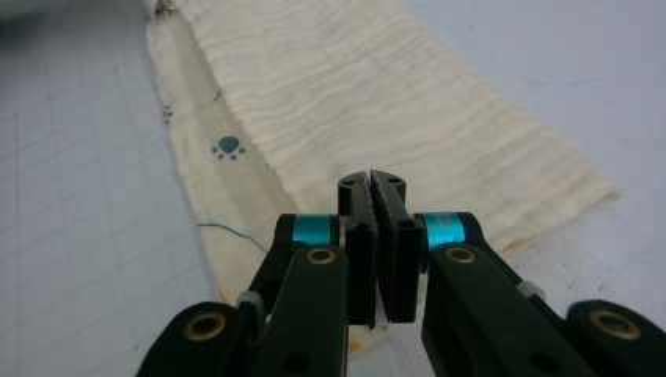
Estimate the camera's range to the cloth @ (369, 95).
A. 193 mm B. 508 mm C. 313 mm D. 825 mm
A

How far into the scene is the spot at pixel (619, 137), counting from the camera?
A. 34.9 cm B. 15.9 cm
B

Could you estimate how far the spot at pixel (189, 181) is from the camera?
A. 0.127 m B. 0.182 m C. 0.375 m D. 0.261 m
B

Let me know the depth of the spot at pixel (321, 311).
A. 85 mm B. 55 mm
B

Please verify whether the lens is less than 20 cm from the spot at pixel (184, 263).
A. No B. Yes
B

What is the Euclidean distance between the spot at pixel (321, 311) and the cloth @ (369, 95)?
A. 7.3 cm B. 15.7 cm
B

